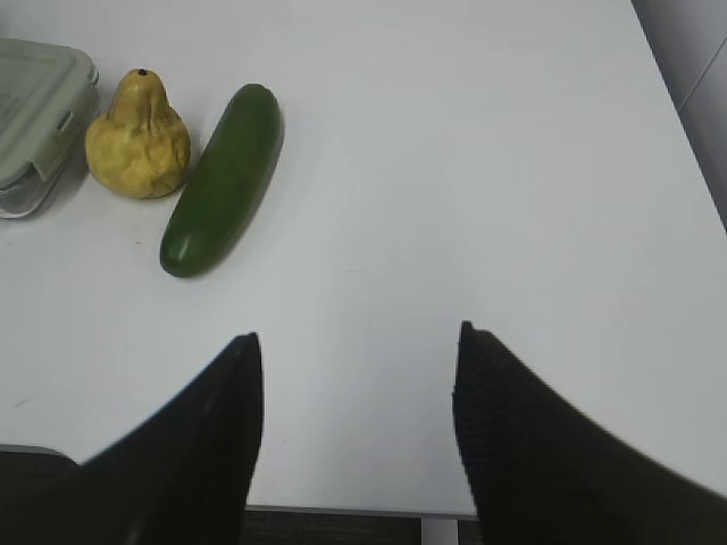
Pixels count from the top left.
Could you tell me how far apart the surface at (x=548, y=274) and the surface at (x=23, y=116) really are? approximately 37.5 centimeters
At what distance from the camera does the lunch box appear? approximately 38.2 centimeters
